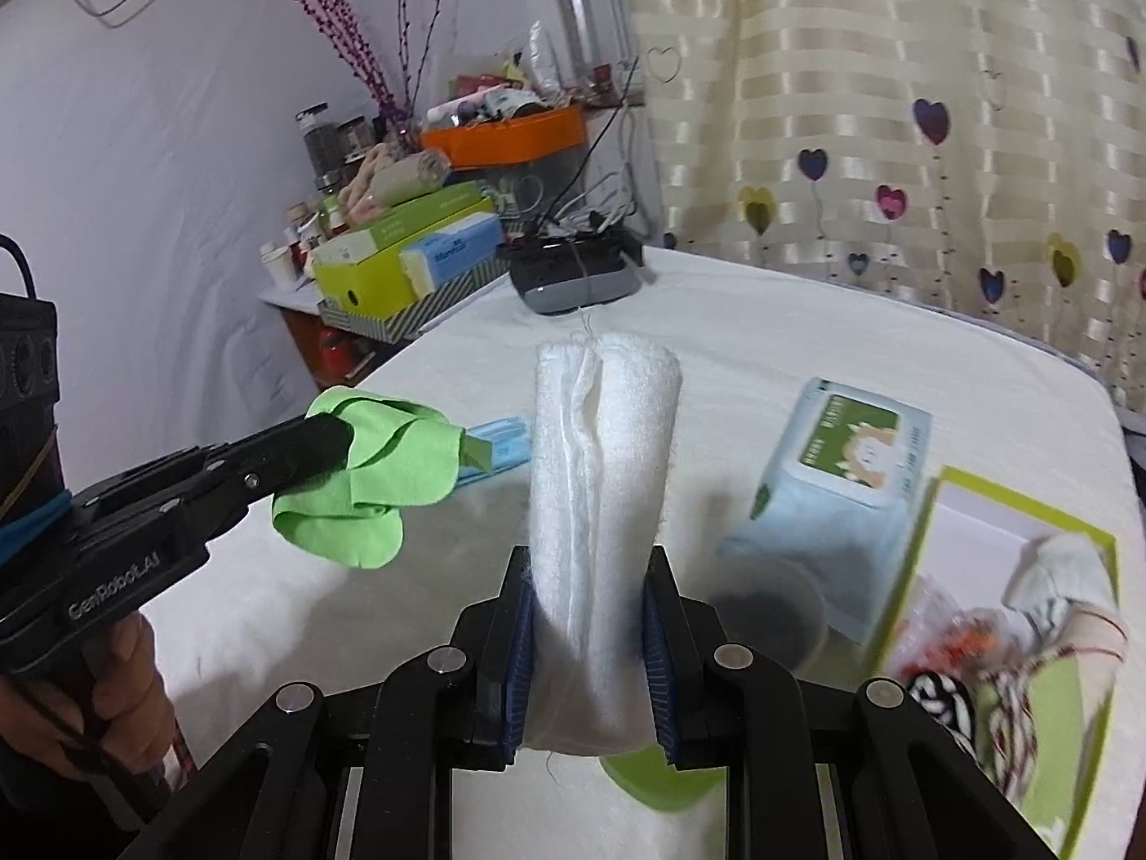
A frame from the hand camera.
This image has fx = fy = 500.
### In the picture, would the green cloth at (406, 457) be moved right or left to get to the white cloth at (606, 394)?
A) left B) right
B)

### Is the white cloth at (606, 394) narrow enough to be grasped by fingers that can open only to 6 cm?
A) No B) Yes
B)

